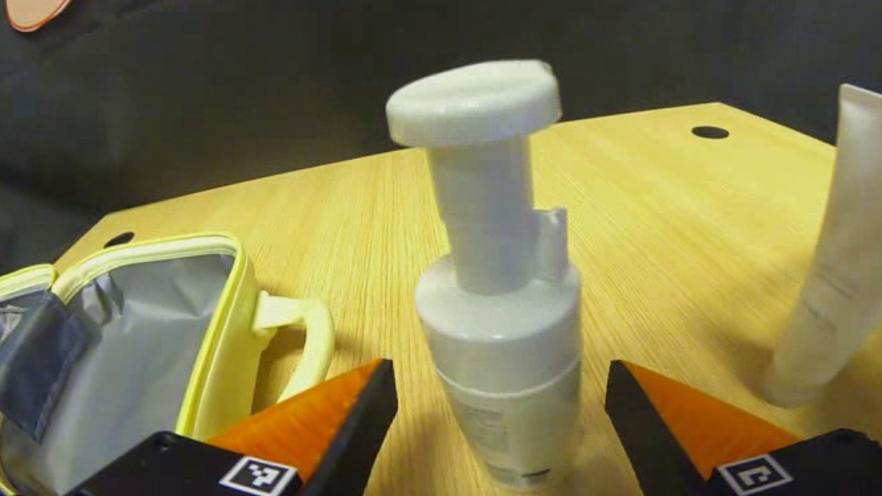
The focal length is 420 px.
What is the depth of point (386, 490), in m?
0.16
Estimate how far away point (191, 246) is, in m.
0.28
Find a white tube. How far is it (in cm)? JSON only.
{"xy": [849, 282], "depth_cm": 12.5}
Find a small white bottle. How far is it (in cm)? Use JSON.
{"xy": [503, 289], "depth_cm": 10.3}
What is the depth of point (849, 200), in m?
0.12
